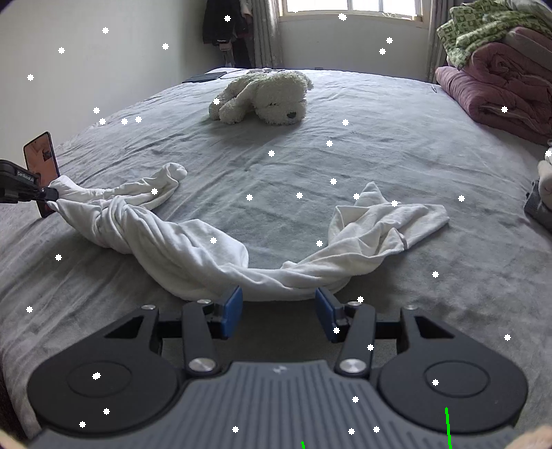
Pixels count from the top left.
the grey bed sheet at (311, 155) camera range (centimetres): 39.5
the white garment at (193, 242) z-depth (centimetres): 19.8
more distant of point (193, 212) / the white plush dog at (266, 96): white plush dog at (266, 96)
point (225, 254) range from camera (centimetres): 19.5
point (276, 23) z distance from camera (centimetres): 191.4
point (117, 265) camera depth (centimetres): 24.4
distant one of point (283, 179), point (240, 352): point (283, 179)
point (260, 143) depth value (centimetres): 45.4
